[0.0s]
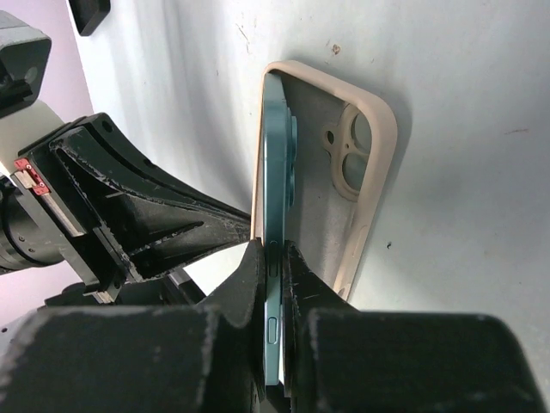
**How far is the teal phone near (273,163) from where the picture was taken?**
4.3 in.

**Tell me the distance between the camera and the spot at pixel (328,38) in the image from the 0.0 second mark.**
5.4 in.

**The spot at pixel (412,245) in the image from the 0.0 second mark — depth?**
5.2 in.

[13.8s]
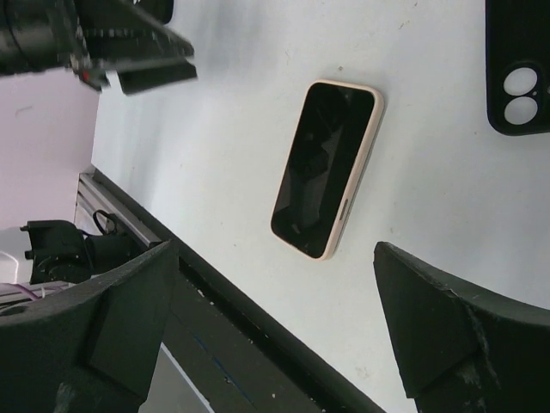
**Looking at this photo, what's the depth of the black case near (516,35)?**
7.8 in.

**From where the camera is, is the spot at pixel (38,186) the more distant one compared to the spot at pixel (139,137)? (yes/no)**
Yes.

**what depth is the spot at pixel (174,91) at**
18.9 in.

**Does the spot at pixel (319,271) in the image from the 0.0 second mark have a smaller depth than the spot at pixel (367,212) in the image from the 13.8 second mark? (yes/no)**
Yes.

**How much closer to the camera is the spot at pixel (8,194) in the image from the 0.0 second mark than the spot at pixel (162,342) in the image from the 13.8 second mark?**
11.6 in.

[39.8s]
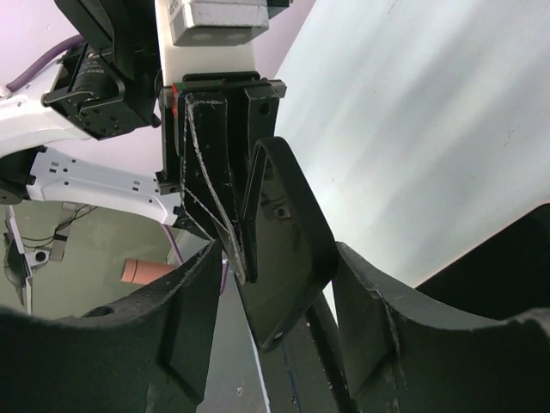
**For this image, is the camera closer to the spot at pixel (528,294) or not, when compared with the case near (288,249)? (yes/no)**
No.

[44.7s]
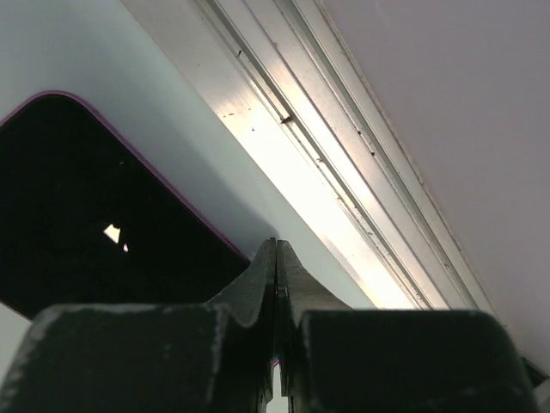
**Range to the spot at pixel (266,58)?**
5.8 in.

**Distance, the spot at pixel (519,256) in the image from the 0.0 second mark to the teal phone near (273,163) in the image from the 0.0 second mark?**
3.2 in.

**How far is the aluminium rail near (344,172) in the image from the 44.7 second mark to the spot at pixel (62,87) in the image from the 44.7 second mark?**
5.0 in.

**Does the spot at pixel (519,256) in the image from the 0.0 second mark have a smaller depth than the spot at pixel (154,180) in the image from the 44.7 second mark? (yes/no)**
Yes.

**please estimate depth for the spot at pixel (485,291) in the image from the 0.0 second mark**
4.5 in.

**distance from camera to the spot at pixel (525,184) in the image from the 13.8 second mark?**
7.9 in.

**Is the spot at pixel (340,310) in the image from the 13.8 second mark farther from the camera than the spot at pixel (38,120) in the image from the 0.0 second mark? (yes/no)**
Yes.

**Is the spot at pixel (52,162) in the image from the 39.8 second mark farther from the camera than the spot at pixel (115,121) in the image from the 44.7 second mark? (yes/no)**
Yes.

